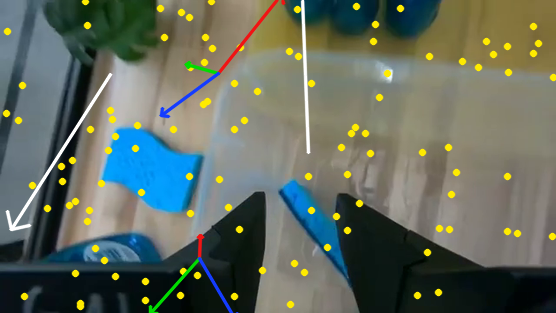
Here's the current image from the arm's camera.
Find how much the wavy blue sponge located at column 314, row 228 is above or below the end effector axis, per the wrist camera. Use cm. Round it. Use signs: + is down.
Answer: 6
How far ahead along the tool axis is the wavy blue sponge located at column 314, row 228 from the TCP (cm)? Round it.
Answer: 8
